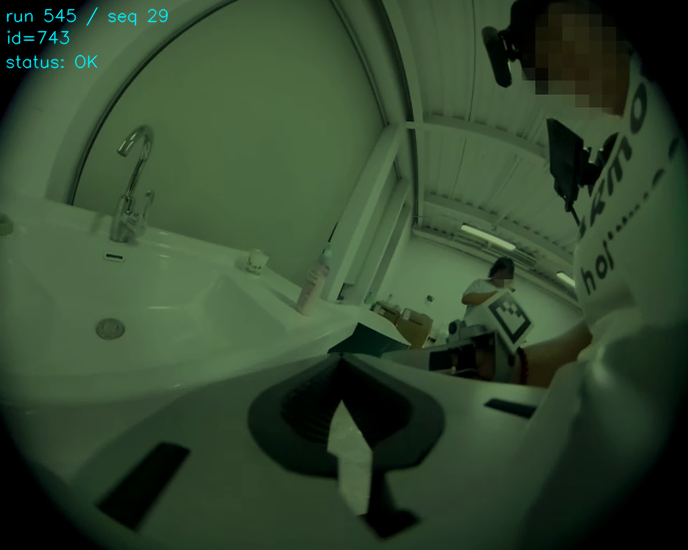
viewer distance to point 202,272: 0.377 m
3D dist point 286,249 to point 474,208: 3.347 m
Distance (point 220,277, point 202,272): 0.055 m
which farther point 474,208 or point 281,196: point 474,208
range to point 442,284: 3.767 m
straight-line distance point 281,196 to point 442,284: 4.171 m
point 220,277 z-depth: 0.410 m
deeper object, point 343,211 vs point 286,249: point 343,211
